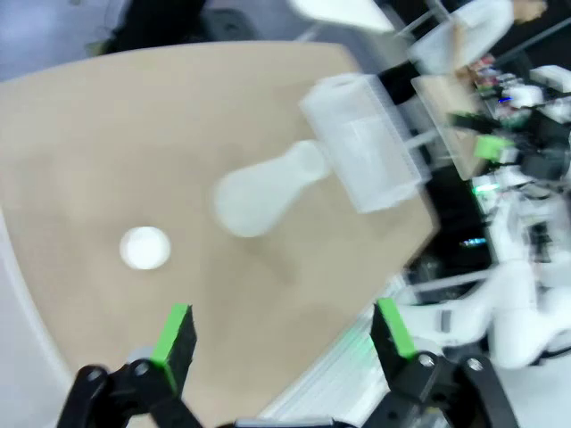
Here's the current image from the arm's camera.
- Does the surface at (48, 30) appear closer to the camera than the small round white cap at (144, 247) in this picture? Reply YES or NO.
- NO.
